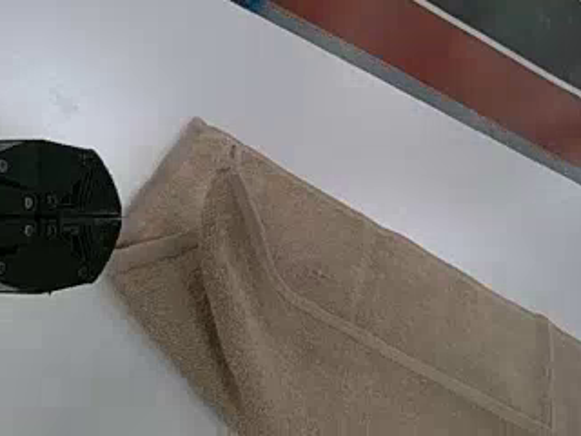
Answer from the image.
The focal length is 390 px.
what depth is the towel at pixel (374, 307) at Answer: Roughly 33.6 centimetres.
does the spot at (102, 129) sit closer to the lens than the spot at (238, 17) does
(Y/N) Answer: Y
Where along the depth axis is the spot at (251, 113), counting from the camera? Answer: That's 38.1 centimetres.
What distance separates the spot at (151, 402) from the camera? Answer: 23.0 centimetres.
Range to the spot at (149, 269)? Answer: Looks like 26.7 centimetres.
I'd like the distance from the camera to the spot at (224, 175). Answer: I'd say 33.0 centimetres.
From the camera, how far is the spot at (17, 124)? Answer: Depth: 27.3 centimetres.
